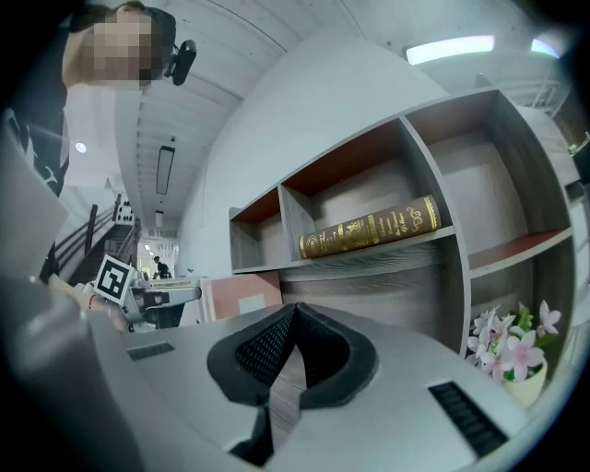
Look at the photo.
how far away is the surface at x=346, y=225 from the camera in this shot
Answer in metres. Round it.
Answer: 0.20 meters.
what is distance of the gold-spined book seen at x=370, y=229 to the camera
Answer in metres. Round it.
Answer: 0.18 meters.
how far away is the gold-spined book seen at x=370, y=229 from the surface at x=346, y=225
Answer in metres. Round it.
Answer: 0.04 meters.
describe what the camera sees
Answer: A fisheye view over a gripper facing a grey shelf unit with a thick brown and gold book lying in it, pink and white flowers at lower right, and a person with a blurred face at upper left.
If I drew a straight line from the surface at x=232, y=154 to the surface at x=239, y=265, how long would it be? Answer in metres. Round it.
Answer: 0.94 meters.
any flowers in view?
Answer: Yes, there are.
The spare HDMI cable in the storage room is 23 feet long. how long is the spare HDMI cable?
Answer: 23 feet
